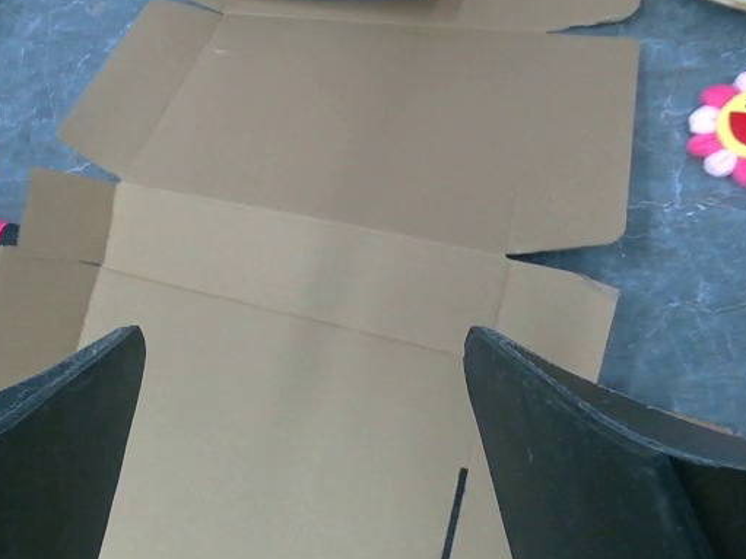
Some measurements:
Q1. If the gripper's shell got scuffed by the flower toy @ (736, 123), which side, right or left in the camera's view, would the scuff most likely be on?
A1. right

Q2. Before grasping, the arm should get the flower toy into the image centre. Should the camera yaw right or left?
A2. right

